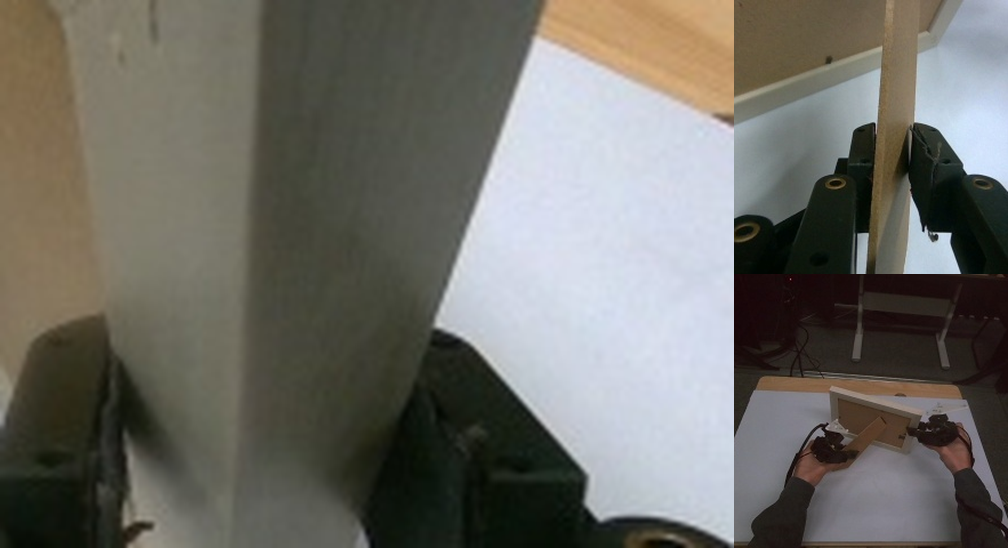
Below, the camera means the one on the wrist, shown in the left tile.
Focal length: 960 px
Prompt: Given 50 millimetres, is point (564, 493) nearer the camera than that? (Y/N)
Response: N

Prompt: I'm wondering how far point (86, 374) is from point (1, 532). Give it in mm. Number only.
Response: 22

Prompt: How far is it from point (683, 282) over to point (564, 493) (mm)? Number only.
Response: 226

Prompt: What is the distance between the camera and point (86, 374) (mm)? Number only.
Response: 85

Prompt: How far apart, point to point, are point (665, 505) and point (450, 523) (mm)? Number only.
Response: 181

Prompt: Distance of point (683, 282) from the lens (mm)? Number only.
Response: 291

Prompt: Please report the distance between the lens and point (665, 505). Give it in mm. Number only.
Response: 246

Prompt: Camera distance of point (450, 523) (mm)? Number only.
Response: 81

